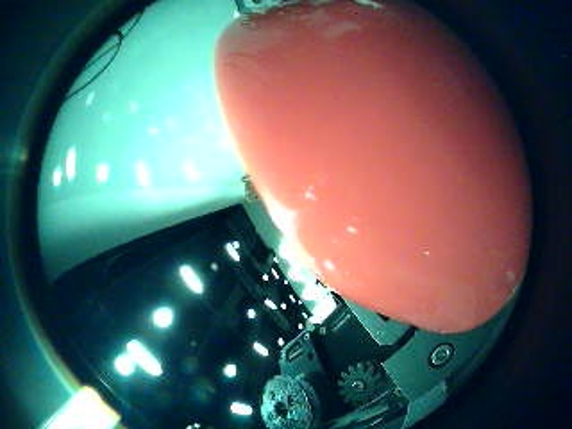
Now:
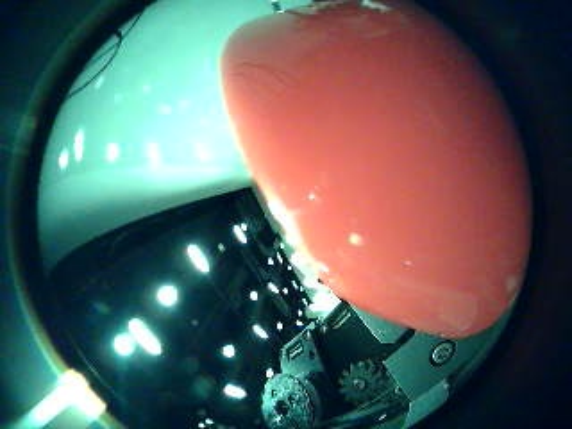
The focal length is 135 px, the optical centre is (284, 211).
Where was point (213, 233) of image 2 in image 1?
[206, 252]
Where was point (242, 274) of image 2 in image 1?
[237, 292]
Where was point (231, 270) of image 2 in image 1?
[226, 289]
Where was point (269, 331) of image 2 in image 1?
[268, 347]
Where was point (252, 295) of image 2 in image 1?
[250, 313]
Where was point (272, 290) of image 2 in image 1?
[270, 306]
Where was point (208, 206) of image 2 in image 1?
[200, 224]
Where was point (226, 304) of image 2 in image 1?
[223, 323]
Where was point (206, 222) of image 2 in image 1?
[199, 241]
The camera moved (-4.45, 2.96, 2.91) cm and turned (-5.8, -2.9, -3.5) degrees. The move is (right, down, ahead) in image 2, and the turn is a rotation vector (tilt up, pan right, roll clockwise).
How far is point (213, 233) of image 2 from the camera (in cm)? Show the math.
In image 1: (206, 252)
Lens distortion: too large to triangulate
Depth ≈ 356.1 cm
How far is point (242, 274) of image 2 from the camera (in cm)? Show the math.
In image 1: (237, 292)
Lens distortion: too large to triangulate
Depth ≈ 382.6 cm
